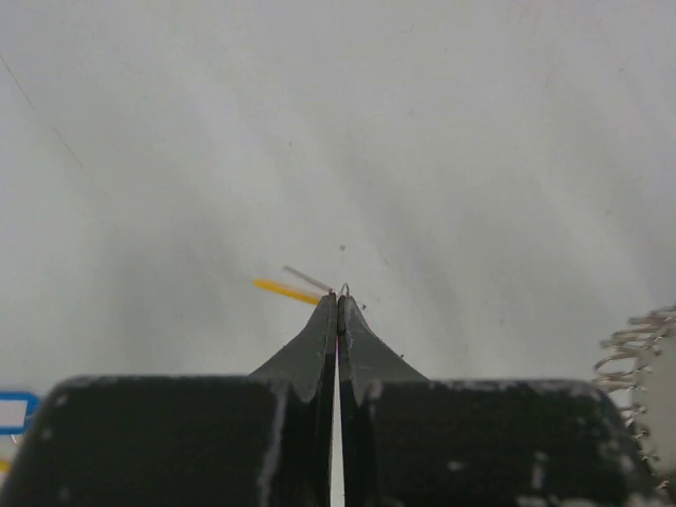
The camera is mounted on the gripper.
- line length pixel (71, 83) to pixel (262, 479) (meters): 0.33
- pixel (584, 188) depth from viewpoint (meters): 0.39
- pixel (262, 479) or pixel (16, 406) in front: pixel (262, 479)
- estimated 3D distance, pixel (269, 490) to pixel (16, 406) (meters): 0.28
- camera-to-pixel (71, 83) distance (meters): 0.28
